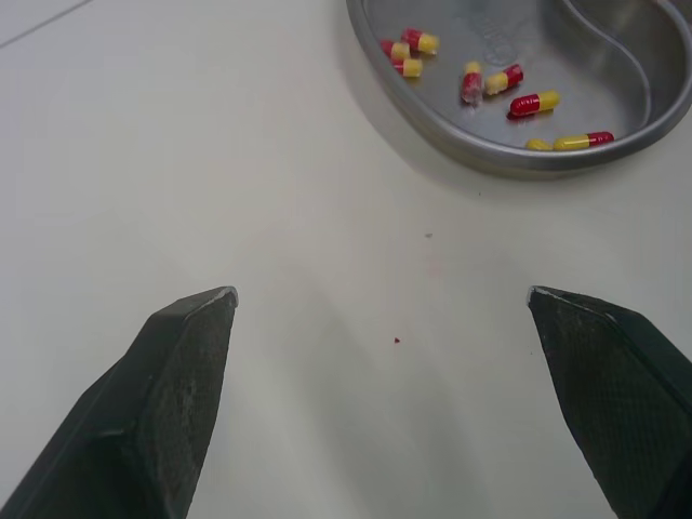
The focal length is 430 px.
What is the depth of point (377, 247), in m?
0.157
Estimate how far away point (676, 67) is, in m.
0.159
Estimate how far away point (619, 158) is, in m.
0.147
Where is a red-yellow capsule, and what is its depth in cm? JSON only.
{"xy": [601, 137], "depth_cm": 15.8}
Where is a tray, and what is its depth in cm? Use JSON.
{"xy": [616, 56], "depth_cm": 17.3}
